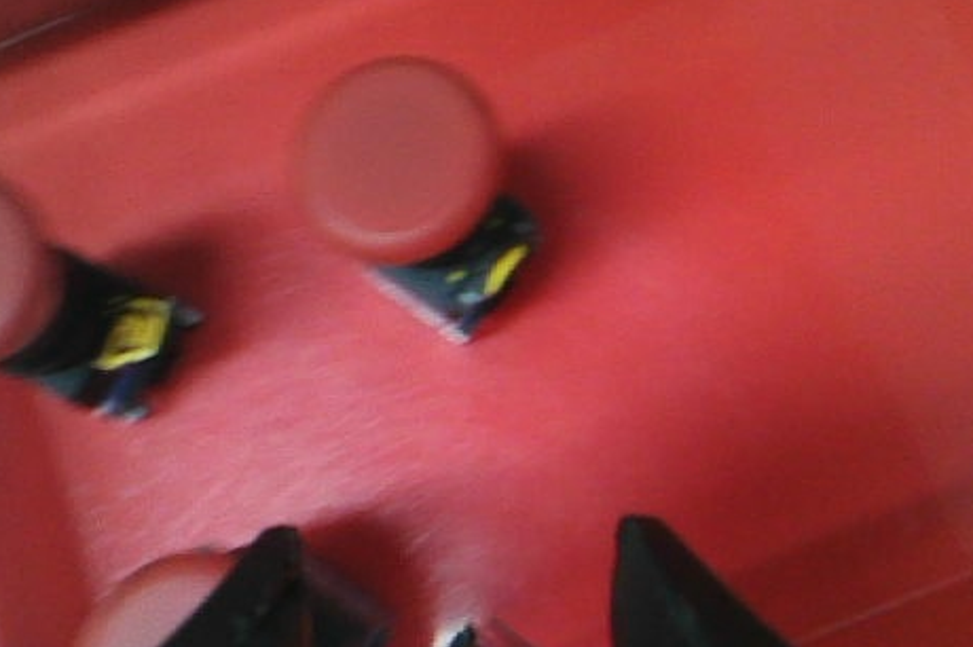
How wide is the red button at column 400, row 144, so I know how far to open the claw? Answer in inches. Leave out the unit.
1.5

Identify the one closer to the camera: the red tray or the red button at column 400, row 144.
red button

